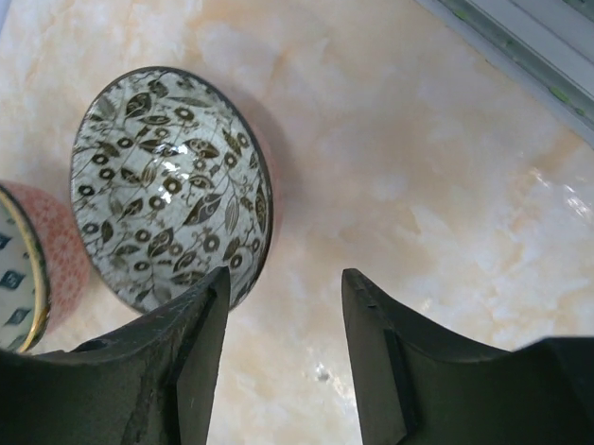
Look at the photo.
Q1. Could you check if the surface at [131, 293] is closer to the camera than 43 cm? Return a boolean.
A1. true

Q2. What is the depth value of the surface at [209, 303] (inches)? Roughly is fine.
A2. Its depth is about 4 in.

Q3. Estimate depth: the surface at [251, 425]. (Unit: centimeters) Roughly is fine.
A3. The depth is 24 cm.

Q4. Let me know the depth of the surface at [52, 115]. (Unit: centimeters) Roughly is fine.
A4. Close to 27 cm.

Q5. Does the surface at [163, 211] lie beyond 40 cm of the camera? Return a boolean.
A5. false

